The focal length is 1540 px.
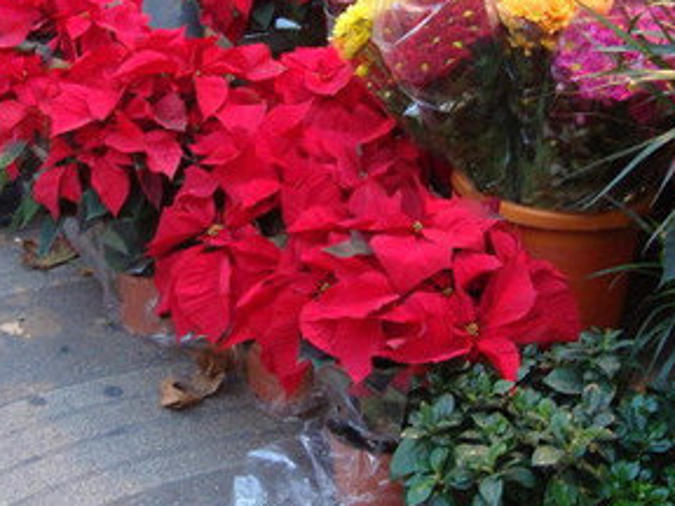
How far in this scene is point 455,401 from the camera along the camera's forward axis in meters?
2.93

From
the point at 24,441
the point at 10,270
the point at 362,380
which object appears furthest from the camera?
the point at 10,270

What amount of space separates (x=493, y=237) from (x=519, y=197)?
27 cm

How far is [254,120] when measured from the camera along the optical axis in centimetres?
360

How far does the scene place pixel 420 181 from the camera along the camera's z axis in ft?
11.5

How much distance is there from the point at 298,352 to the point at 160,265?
0.57 meters

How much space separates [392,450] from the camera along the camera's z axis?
3.18 meters

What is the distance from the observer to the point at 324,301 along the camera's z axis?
296 cm

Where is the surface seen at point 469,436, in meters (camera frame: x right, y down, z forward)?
(0.24, 0.34, 2.84)

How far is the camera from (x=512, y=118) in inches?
129

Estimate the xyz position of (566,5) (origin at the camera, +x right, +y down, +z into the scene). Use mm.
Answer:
(454, -492, 3053)

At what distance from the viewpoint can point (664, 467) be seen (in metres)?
2.84

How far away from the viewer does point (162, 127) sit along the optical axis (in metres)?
3.68

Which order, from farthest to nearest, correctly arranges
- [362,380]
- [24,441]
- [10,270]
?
[10,270] → [24,441] → [362,380]

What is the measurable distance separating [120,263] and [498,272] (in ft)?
3.76

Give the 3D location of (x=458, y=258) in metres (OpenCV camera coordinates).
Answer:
(0.23, 0.01, 3.00)

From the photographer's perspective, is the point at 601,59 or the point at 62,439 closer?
the point at 601,59

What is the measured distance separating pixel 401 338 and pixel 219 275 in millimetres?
557

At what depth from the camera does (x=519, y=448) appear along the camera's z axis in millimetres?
2811

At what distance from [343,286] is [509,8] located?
66cm

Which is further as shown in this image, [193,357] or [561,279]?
[193,357]

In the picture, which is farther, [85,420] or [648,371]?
[85,420]

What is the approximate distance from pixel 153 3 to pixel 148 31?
113 cm
